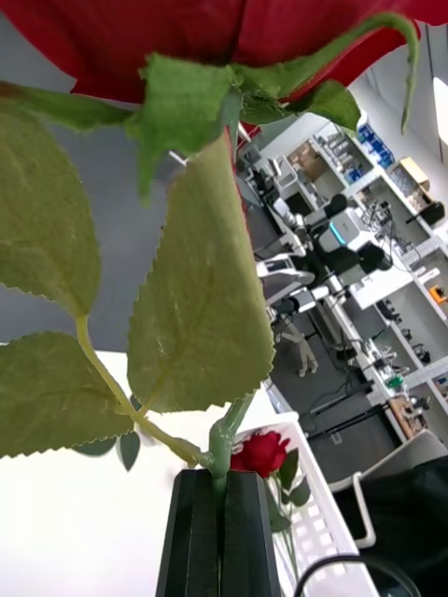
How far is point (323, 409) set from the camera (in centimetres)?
315.0

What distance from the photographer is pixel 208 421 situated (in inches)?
28.25

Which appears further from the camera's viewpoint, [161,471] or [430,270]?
[430,270]

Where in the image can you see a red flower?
(177, 38)

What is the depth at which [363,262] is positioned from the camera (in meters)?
1.966

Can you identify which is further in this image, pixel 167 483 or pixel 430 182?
pixel 430 182

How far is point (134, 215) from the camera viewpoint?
270.8 centimetres

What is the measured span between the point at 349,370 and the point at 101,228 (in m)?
2.948

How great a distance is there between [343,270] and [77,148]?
79.66 inches

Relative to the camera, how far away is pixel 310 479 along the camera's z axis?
2.386 feet

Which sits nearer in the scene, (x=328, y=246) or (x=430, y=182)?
(x=328, y=246)

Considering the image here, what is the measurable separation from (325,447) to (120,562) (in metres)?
2.785

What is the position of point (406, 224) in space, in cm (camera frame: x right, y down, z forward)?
(273.9, -110.8, 540.5)

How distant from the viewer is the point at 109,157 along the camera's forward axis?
2.944 metres

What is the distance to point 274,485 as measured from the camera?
673 millimetres

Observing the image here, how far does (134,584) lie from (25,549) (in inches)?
5.64

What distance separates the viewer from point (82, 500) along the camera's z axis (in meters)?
0.436

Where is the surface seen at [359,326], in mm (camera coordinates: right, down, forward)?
(1101, 226, 2922)
